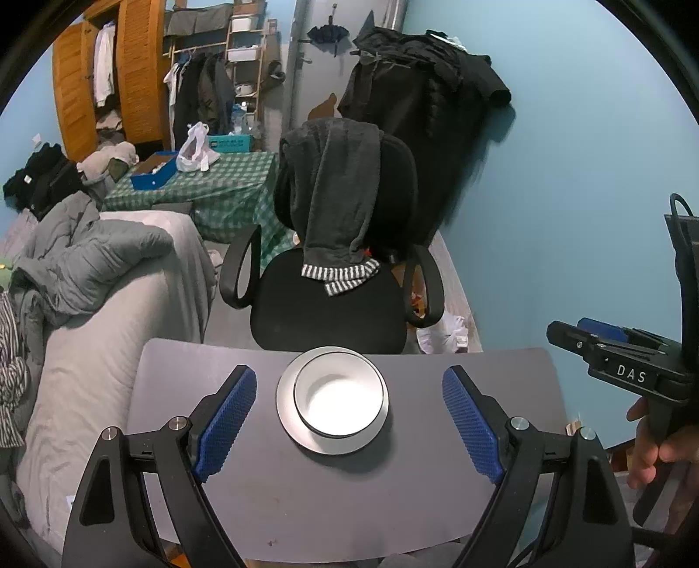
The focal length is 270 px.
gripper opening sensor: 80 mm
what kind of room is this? a cluttered bedroom
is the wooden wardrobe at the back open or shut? The wardrobe is open, with clothes visible inside.
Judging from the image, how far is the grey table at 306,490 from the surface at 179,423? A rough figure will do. 36 cm
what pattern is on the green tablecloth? green and white checks
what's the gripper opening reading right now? The gripper opening reads 80 mm.
